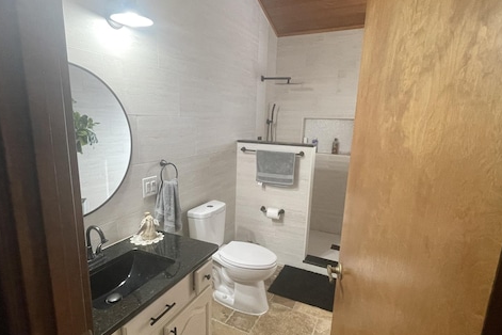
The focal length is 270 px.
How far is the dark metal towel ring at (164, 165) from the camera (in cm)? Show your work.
Opposite edges: (161, 159), (161, 180)
Real span ≈ 14.1 cm
Span in pixels = 180 - 159 = 21 px
Depth = focal length * real span / span in pixels = 270 * 14.1 / 21 = 181.3 cm
